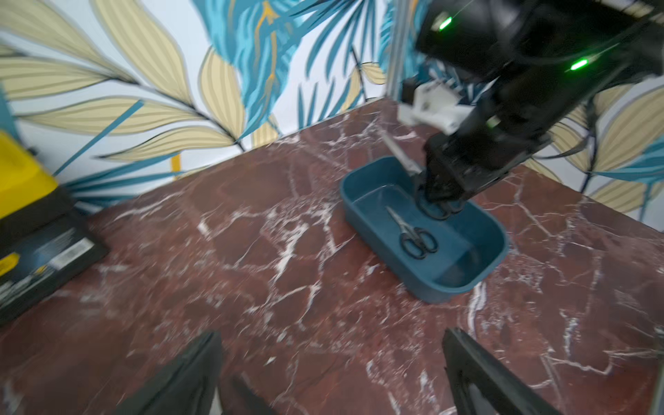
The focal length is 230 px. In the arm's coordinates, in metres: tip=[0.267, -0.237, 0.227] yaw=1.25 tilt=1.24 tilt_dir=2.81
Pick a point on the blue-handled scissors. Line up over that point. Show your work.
Blue-handled scissors: at (418, 241)
Going straight down, the gripper lands at: (323, 406)
Error right in the picture ≈ 0.157 m
Error up in the picture ≈ 0.205 m
Picture right, in the arm's axes = (cos(yaw), sin(yaw)) = (cos(1.25), sin(1.25)) = (0.315, 0.949)
Picture up, in the arm's axes = (-sin(yaw), cos(yaw)) = (-0.949, 0.315)
Move = error right × picture right + error up × picture up = 0.157 × (0.315, 0.949) + 0.205 × (-0.949, 0.315) = (-0.145, 0.214) m
Goal = tip + move = (0.267, -0.237) + (-0.145, 0.214) = (0.122, -0.023) m
Length of the move = √((-0.145)² + 0.214²) = 0.258 m
Lined up already (within 0.02 m)? 0.258 ≥ 0.02, so no
